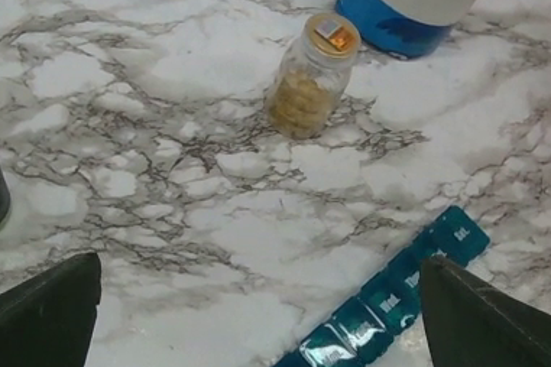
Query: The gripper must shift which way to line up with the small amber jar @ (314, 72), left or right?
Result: The answer is right.
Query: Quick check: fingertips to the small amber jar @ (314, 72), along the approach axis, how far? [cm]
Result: 23 cm forward.
